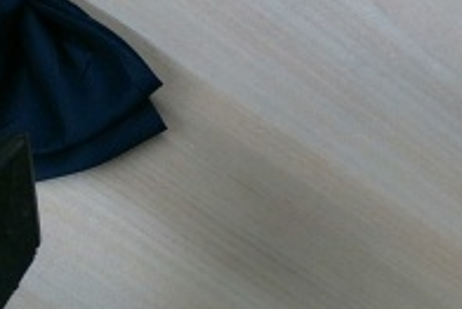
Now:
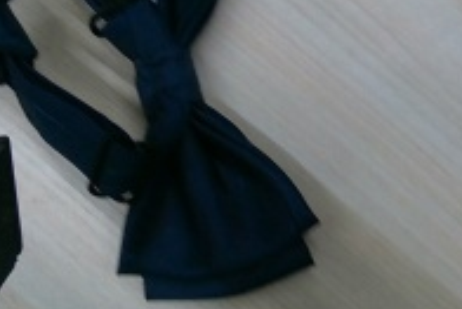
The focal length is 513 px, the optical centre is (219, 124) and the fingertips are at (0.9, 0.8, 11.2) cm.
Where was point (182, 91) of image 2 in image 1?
out of view
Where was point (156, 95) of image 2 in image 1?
out of view
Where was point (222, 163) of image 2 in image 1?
[68, 42]
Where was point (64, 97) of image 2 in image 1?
out of view
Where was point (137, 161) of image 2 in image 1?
out of view
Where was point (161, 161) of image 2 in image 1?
[2, 39]
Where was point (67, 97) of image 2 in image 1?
out of view
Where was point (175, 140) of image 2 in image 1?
[17, 21]
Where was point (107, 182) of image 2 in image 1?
out of view
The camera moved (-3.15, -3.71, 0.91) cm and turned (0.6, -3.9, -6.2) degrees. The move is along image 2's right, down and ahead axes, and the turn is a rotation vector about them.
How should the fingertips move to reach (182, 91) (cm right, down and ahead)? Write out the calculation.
Same point in image 1: out of view, so can't triangulate
Estimated depth: about 14.5 cm
Right of the camera = (x - centre x) * depth / focal length = (182 - 219) * 14.5 / 513 = -1.0 cm
Down from the camera = (y - centre y) * depth / focal length = (91 - 124) * 14.5 / 513 = -0.9 cm
Offset = (right, down, depth) - fingertips = (-1.0, -0.9, 14.5) - (0.9, 0.8, 11.2) = (-1.9, -1.7, 3.3) cm
Between the fingers? no
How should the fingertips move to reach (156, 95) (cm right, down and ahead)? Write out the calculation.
Same point in image 1: out of view, so can't triangulate
Estimated depth: about 14.4 cm
Right of the camera = (x - centre x) * depth / focal length = (156 - 219) * 14.4 / 513 = -1.8 cm
Down from the camera = (y - centre y) * depth / focal length = (95 - 124) * 14.4 / 513 = -0.8 cm
Offset = (right, down, depth) - fingertips = (-1.8, -0.8, 14.4) - (0.9, 0.8, 11.2) = (-2.7, -1.6, 3.2) cm
Between the fingers? no
